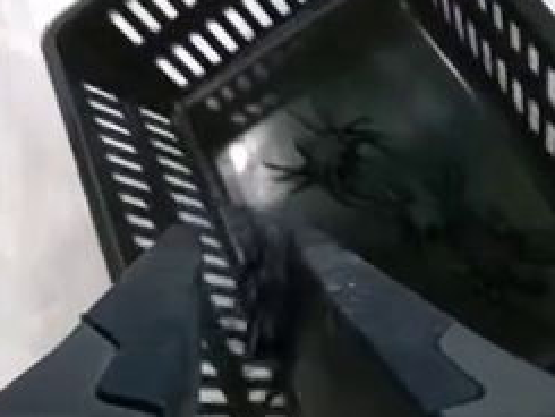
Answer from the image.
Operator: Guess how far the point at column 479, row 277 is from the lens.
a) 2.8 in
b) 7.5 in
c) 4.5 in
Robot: b
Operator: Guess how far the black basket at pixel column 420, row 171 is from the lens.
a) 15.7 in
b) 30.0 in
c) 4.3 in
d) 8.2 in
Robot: d
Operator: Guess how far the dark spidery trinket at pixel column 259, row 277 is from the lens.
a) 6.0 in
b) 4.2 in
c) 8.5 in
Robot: c
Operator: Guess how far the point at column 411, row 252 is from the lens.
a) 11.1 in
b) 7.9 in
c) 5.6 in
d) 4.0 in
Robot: b
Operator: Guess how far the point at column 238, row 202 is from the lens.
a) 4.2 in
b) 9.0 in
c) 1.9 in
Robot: b
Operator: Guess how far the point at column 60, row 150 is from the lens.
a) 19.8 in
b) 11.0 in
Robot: b
